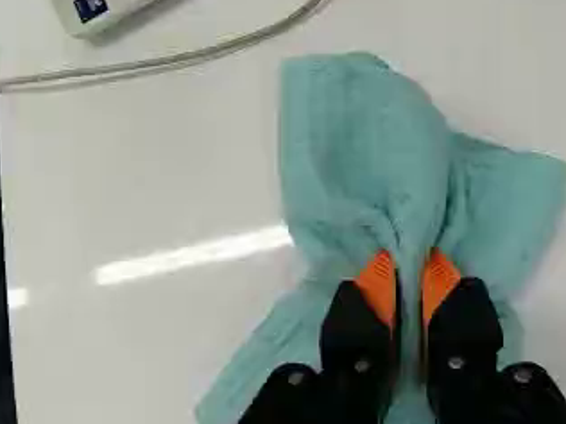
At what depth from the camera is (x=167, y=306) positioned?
25.4cm

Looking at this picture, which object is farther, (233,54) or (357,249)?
(233,54)

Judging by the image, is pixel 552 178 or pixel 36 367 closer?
pixel 552 178

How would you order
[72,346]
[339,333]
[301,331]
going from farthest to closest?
[72,346] → [301,331] → [339,333]

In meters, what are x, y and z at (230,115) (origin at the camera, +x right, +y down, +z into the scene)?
(-0.028, -0.055, 0.258)

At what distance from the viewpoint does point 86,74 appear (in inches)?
11.47

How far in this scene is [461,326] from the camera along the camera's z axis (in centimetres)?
12.7

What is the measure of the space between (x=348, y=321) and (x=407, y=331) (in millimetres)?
36

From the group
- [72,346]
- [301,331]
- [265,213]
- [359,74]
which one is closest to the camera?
[359,74]

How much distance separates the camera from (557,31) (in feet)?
0.653

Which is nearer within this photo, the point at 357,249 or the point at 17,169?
the point at 357,249

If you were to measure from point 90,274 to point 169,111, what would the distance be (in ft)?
0.325

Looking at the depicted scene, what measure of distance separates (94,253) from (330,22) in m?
0.184

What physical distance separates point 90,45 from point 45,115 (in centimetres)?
4.9

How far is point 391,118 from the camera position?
0.559ft

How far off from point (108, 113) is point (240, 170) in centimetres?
9.0

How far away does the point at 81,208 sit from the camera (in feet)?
0.921

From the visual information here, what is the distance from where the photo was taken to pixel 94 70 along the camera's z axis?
288mm

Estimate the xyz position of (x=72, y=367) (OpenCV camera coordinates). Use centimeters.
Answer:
(-10.6, 8.1, 26.8)

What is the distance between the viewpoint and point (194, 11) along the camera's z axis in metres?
0.276

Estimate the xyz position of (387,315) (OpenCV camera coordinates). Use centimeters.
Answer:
(3.3, 3.3, 13.5)

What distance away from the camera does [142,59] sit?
0.283 meters

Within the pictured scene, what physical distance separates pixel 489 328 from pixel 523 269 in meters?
0.078
